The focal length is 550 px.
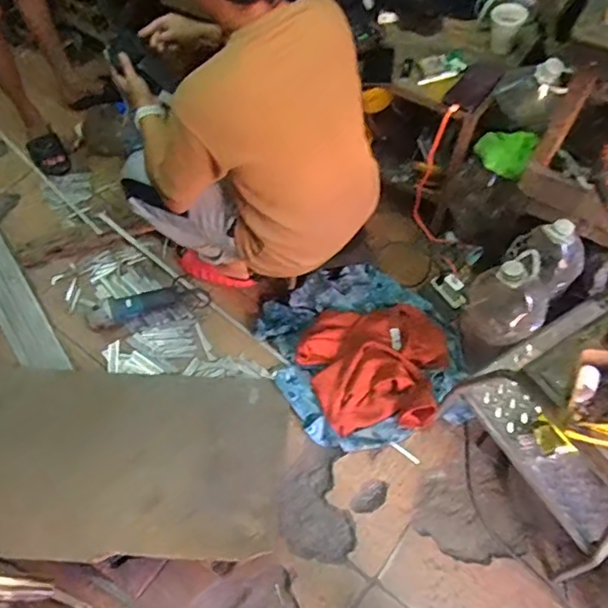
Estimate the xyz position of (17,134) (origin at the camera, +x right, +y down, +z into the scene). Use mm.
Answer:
(-898, -532, 1712)

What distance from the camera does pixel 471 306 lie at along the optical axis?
1237 mm

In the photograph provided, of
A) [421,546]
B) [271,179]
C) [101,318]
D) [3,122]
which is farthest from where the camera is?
[3,122]

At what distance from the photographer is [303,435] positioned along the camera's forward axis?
51.84 inches

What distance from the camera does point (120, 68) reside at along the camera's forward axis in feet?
3.756

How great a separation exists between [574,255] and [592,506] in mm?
500

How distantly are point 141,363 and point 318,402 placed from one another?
1.533ft

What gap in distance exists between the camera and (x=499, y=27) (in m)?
1.259

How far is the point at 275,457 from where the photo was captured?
50.29 inches

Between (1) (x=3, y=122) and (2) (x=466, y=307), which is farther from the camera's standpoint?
(1) (x=3, y=122)

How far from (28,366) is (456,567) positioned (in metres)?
1.146

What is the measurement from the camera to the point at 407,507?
125.3 cm

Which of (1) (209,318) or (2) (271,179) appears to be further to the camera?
(1) (209,318)

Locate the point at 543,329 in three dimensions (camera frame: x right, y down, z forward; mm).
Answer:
(531, 58, 1210)

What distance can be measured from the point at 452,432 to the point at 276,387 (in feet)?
1.443

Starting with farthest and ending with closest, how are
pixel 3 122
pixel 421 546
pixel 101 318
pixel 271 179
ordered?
pixel 3 122 > pixel 101 318 > pixel 421 546 > pixel 271 179

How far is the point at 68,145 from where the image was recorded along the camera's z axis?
1664 mm

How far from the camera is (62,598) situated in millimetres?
1129

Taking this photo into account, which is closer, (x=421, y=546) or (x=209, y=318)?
(x=421, y=546)

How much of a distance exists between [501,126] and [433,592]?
1049 millimetres

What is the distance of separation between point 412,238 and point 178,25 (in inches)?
30.49

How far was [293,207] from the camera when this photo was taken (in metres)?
1.141

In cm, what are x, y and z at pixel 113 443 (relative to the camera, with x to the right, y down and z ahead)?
(-41.2, 30.1, 118.2)
